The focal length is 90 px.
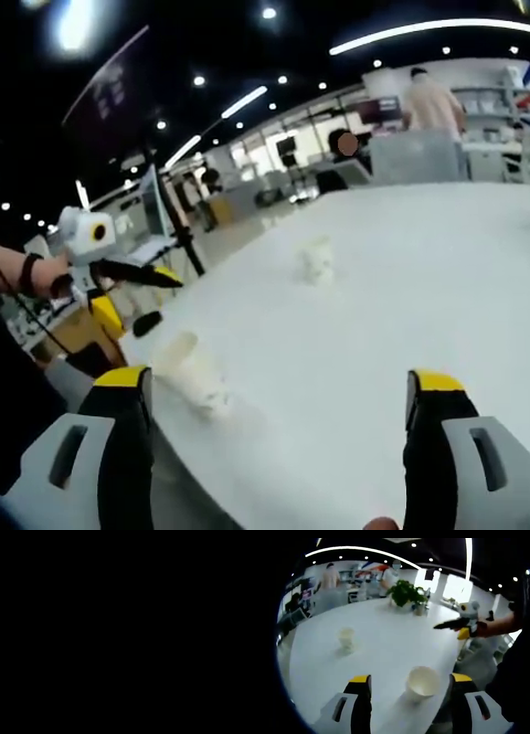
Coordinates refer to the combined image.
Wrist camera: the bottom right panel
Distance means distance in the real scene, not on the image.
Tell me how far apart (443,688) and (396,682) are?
0.557 ft

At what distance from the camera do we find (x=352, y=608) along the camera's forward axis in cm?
71.9

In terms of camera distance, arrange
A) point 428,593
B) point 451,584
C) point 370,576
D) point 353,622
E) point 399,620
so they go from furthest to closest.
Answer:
1. point 451,584
2. point 370,576
3. point 428,593
4. point 399,620
5. point 353,622

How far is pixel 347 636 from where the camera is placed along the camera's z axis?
272 mm

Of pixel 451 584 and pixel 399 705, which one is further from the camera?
pixel 451 584

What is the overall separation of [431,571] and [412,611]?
1.69 meters

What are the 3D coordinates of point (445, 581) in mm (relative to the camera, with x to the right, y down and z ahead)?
(2206, -3341, 3995)

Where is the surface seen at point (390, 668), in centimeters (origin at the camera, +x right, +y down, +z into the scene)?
(-6.5, 10.9, 29.6)

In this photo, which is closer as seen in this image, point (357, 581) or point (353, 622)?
point (353, 622)

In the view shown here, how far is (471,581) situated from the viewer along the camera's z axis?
3.18 meters

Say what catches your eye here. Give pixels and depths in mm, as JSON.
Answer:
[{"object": "white table", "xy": [392, 636], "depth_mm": 458}, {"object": "potted plant", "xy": [406, 593], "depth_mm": 662}]

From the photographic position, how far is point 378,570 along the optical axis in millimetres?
3953

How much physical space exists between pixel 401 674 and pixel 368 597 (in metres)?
2.18

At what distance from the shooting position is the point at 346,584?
119.40 inches

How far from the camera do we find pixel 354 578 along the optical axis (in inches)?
125.32

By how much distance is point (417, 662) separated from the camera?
13.55 inches

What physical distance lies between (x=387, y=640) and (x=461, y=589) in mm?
5327

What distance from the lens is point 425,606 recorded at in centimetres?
80.4
